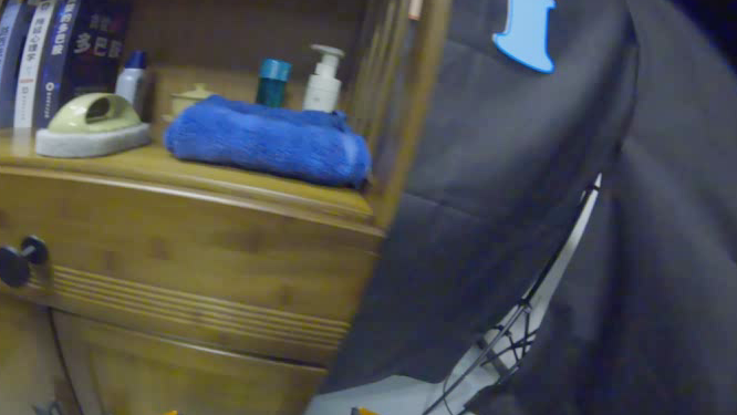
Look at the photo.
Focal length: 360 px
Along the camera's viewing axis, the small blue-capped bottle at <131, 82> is 41.3 cm out.
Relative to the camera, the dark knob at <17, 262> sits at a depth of 17.3 cm.
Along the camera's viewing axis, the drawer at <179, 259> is 23.5 cm out.
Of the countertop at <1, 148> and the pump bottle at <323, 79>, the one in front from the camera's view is the countertop.
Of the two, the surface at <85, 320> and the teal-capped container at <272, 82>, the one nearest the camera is the surface at <85, 320>.
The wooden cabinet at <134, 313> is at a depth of 24.0 cm.
